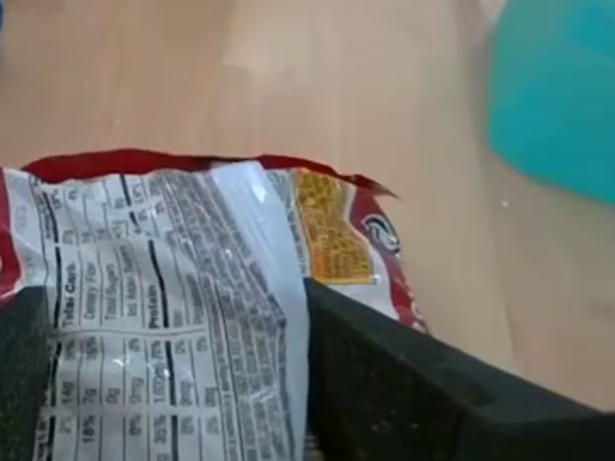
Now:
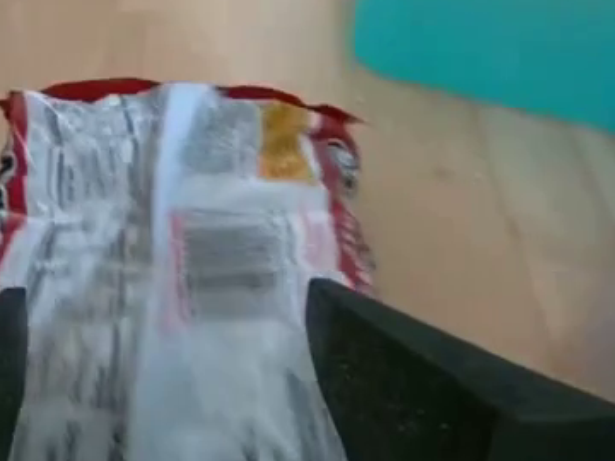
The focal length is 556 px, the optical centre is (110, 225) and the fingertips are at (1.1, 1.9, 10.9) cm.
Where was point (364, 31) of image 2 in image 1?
[502, 124]
